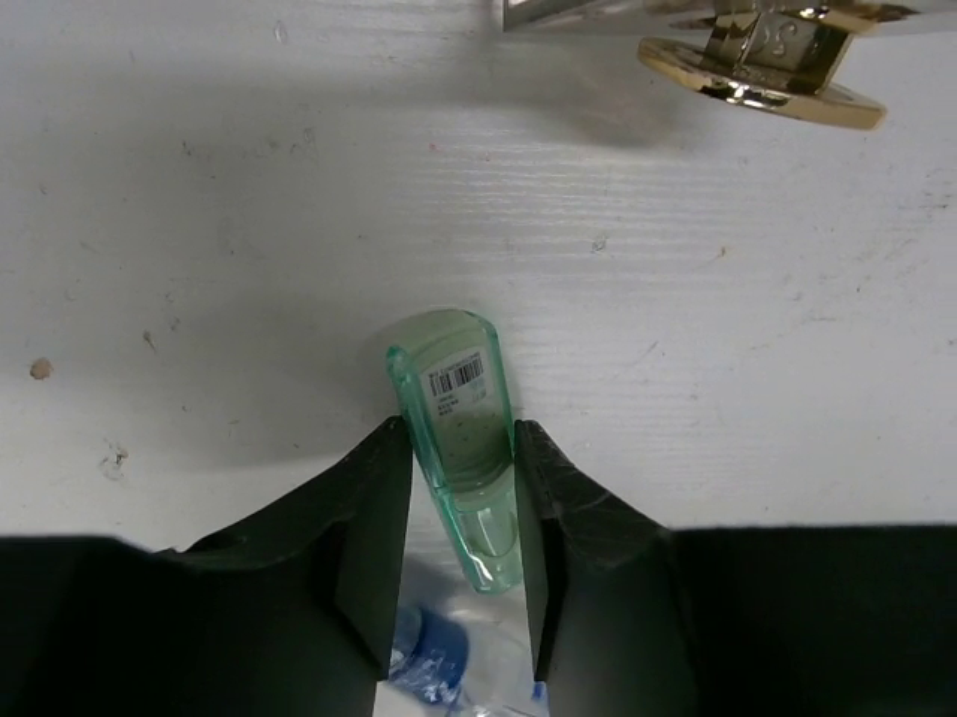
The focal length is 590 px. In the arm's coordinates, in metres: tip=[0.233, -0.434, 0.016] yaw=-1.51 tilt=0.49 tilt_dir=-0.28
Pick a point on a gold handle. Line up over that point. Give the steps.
Gold handle: at (766, 60)
Spot straight below the gripper: (459, 430)
Gap right in the picture ≈ 0.044 m
Gap up in the picture ≈ 0.083 m
Picture right, in the arm's axes = (cos(yaw), sin(yaw)) = (cos(-1.51), sin(-1.51)) = (0.061, -0.998)
Picture up, in the arm's axes = (-sin(yaw), cos(yaw)) = (0.998, 0.061)
Move = gap right × picture right + gap up × picture up = 0.044 × (0.061, -0.998) + 0.083 × (0.998, 0.061) = (0.086, -0.039) m
Target = tip + move = (0.233, -0.434) + (0.086, -0.039) = (0.319, -0.473) m
Distance to move = √(0.086² + (-0.039)²) = 0.094 m
Lined up already (within 0.02 m)? 0.094 ≥ 0.02, so no
